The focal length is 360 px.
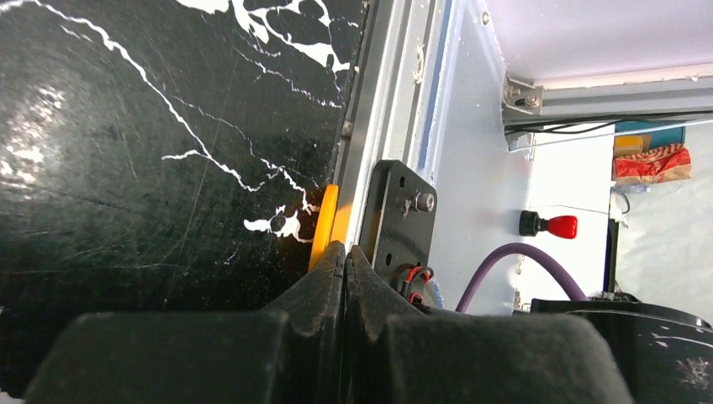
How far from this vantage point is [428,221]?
8.72 inches

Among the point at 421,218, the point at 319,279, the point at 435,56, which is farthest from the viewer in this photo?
the point at 435,56

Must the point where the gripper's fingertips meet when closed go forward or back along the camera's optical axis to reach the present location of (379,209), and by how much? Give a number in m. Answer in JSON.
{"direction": "forward", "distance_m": 0.025}

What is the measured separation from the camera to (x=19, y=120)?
0.068 meters

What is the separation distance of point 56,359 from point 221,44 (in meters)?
0.094

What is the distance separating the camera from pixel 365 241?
0.172 meters

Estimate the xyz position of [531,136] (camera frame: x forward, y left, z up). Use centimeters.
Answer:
(56.4, -28.3, 10.7)

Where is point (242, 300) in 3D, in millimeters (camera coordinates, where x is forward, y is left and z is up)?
(115, 34, -30)

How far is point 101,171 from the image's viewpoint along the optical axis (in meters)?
0.080

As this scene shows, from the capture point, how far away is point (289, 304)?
8.2cm

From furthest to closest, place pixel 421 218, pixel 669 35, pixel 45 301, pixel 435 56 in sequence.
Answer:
pixel 669 35 > pixel 435 56 > pixel 421 218 > pixel 45 301

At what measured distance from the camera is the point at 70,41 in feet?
0.240

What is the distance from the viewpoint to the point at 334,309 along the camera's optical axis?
81 mm

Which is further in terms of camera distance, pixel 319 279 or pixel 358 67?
pixel 358 67

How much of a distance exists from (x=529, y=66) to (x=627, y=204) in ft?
6.651

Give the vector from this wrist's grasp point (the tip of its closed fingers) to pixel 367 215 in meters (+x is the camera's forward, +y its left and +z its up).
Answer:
(0.026, -0.011, 0.013)

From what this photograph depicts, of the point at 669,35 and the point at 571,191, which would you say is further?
the point at 571,191

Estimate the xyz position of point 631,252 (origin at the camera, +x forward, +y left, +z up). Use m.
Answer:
(1.913, -1.501, -0.252)

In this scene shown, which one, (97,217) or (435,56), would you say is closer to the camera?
(97,217)

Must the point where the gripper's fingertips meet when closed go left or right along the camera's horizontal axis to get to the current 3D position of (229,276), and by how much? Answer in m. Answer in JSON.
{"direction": "left", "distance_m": 0.034}

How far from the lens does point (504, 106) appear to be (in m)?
0.400

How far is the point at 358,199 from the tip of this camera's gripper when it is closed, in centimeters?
3.2

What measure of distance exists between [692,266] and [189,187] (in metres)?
2.455

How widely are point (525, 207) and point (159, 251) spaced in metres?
0.621

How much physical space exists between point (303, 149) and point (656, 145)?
2.286 meters

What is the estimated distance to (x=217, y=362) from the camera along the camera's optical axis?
1.19 inches

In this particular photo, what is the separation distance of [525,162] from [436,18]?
0.408 m
